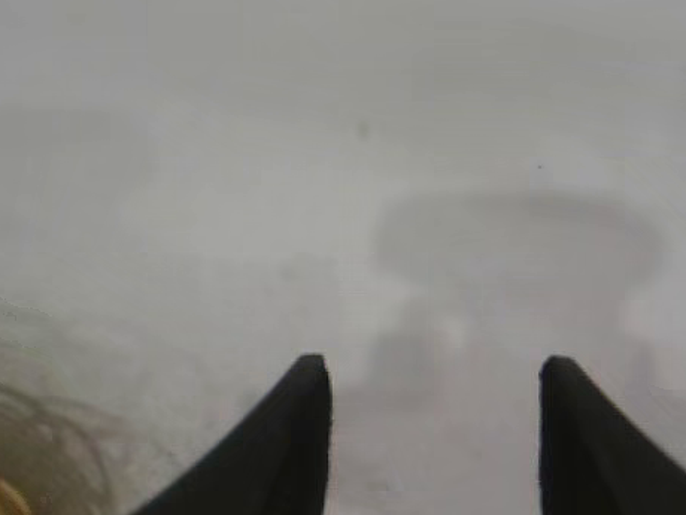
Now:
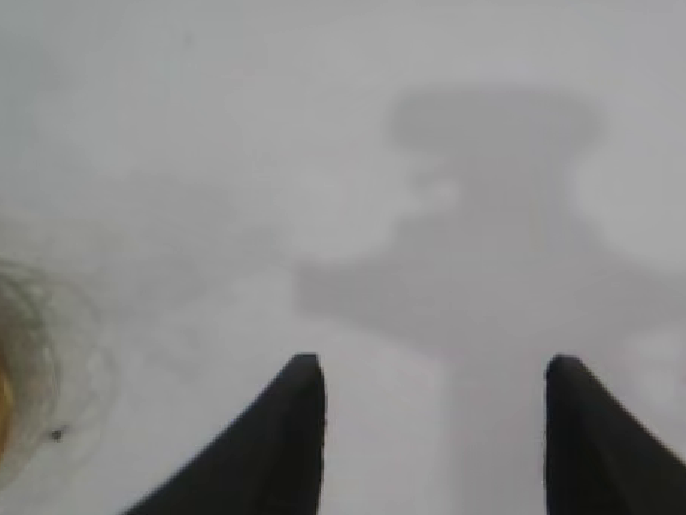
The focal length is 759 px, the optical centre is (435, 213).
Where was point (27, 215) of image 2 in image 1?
[114, 341]
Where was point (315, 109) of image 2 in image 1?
[519, 218]
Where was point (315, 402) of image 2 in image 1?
on the gripper
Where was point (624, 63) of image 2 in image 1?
out of view
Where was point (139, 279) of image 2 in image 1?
hidden
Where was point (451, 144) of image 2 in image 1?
out of view
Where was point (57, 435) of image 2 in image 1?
out of view
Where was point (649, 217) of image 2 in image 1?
out of view
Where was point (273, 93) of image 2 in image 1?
[463, 193]
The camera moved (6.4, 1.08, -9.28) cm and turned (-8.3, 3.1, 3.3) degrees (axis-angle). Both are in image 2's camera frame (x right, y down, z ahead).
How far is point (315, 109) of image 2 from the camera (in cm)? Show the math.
Match in image 1: (519, 218)
Lens distortion: small
Corrected for the turn = (519, 218) rotated by (8.3, -3.1, -3.3) degrees = (475, 104)
Parallax in x = 475 - 315 = 160 px
Pixels from centre = 475 - 435 = 40 px
Depth = (focal length * move right - pixels from centre * move ahead) / parallax = (759 * 6.4 - 40 * (-9.28)) / 160 = (4857.6 - (-371.2)) / 160 = 5228.8 / 160 = 32.7 cm
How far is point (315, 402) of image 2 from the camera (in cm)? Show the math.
Match in image 1: it moves with the camera, so can't triangulate
Depth ~ 10.8 cm
